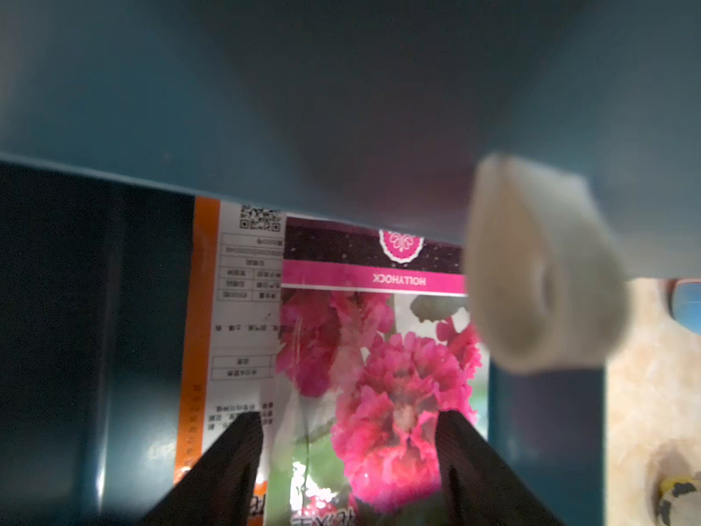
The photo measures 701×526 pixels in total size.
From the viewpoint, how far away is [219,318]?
124 millimetres

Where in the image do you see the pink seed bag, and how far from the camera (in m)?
[378,388], 0.140 m

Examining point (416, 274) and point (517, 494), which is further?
point (416, 274)

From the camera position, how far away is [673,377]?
1.104ft

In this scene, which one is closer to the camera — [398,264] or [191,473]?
[191,473]

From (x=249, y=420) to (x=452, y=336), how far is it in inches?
4.28

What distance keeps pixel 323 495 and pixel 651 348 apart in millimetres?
393

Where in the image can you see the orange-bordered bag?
(241, 296)

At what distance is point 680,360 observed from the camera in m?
0.343

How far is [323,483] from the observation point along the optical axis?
0.424 ft

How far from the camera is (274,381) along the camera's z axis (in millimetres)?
127

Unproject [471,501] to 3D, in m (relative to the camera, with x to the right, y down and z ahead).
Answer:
(0.030, 0.056, 0.075)

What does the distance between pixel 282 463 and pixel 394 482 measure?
2.14 inches

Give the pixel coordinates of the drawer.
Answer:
(58, 318)

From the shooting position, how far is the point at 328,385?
13.3 centimetres

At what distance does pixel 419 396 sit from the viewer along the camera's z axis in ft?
0.483

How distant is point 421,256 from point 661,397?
372mm

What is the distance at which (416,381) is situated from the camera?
0.147 meters

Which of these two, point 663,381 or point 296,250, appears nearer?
point 296,250

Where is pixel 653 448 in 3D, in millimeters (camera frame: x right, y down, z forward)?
(317, 182, 317)
